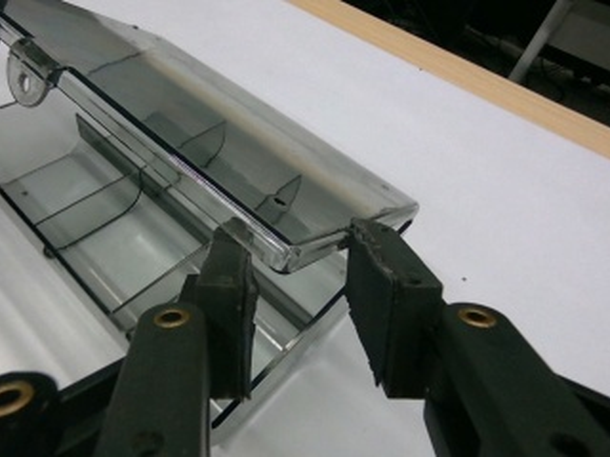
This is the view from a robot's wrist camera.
nearer of the divided tray at (54,191) and the point at (305,385): The point at (305,385).
d(the point at (469,80), the divided tray at (54,191)): 37.9 centimeters.
closer to viewer the point at (584,113) vs the point at (469,80): The point at (469,80).
measured depth of the point at (532,107): 40.5 centimeters.
